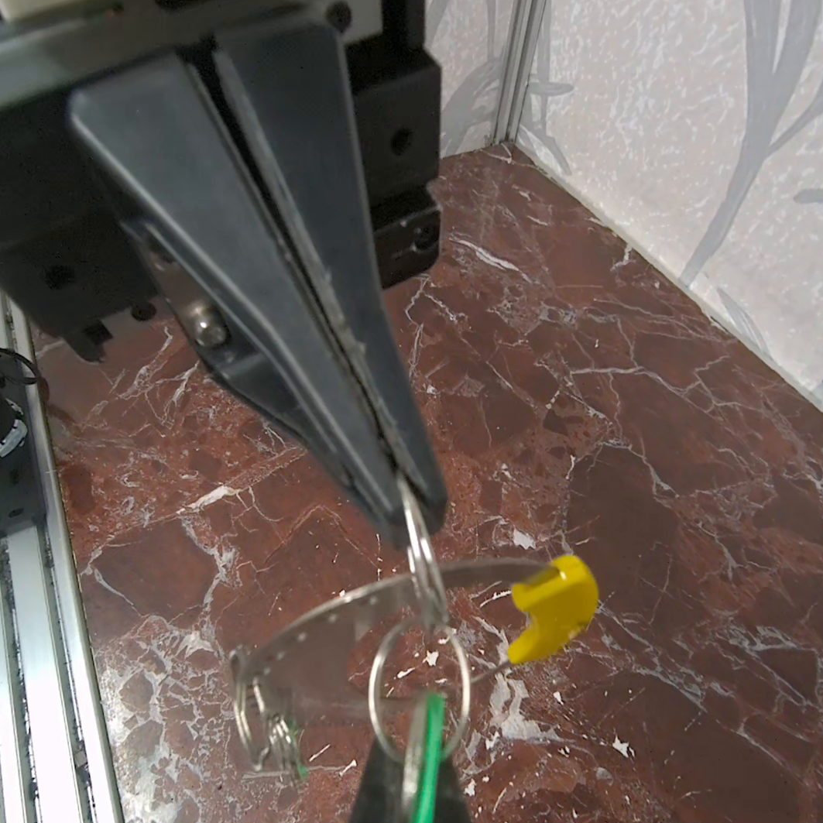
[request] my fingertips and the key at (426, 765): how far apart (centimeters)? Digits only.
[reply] 1.6
